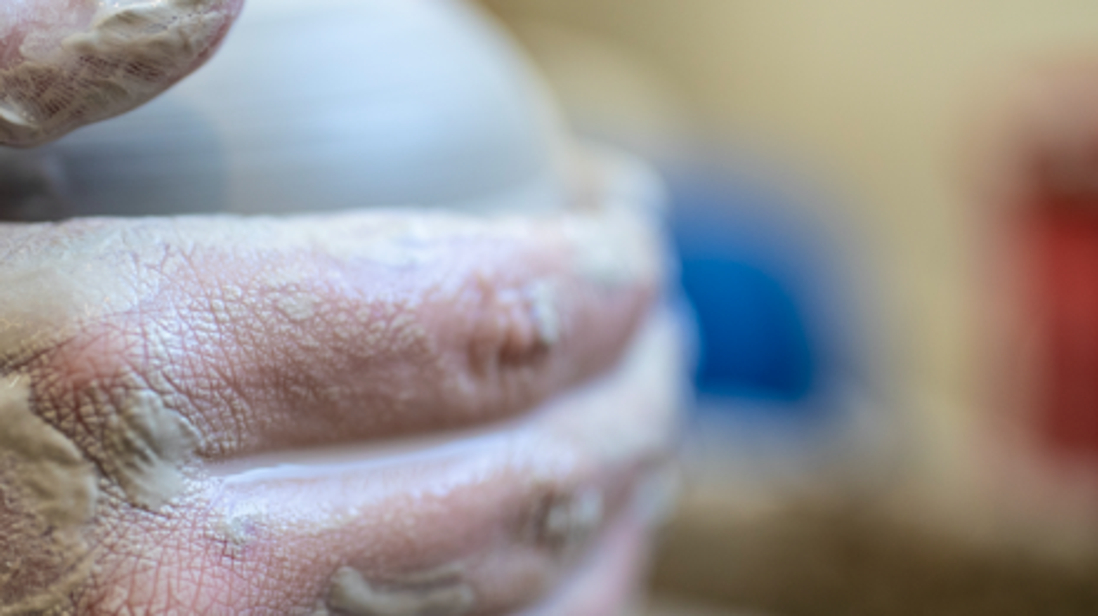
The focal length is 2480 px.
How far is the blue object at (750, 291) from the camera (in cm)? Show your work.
Opposite edges: (737, 172), (778, 415)
True size ≈ 7.0 cm
Apparent size = √((778 − 737)² + (415 − 172)²) = 246 px
Distance from the camera = focal length × true size ÷ apparent size = 2480 × 7.0 ÷ 246 = 70.6 cm
